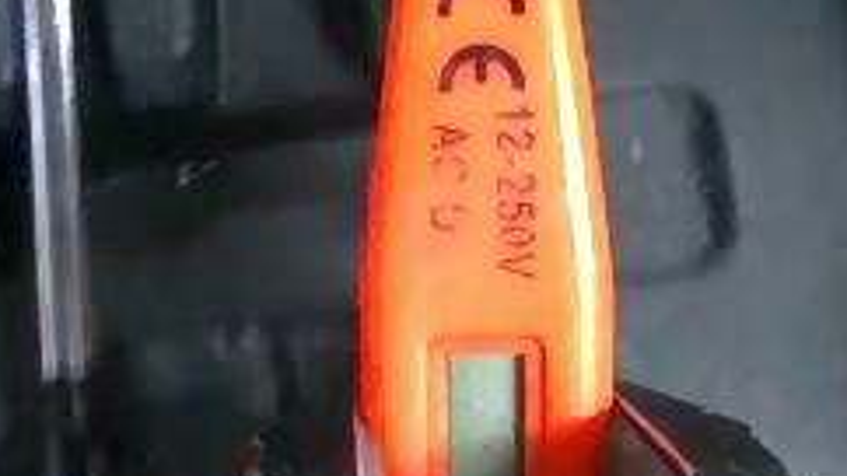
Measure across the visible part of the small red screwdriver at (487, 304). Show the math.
Real size ≈ 1.6 cm
Opposite edges: (365, 304), (614, 304)
Apparent size = 614 - 365 = 249 px
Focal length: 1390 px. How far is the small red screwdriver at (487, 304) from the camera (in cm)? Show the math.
Depth = focal length * real size / apparent size = 1390 * 1.6 / 249 = 8.9 cm
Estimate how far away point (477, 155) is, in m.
0.088
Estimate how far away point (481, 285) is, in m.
0.088
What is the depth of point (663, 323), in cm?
13.2
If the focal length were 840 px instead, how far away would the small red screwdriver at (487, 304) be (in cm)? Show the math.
Depth = focal length * real size / apparent size = 840 * 1.6 / 249 = 5.4 cm
